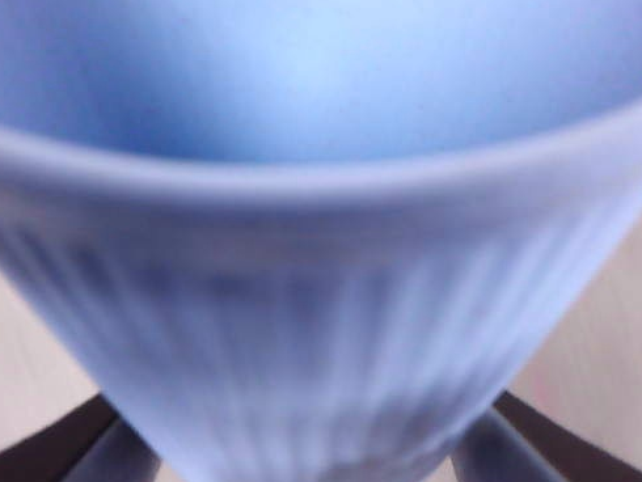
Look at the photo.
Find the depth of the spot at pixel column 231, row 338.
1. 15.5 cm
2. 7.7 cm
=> 2.
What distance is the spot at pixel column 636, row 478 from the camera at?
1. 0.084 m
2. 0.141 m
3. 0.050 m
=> 1.
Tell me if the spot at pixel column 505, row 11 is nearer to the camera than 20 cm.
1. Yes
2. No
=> 1.
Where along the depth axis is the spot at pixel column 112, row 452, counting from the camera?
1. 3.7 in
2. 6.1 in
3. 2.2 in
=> 1.
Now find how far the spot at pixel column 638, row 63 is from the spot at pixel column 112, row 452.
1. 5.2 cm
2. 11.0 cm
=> 2.
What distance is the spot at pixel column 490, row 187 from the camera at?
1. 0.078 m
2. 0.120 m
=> 1.
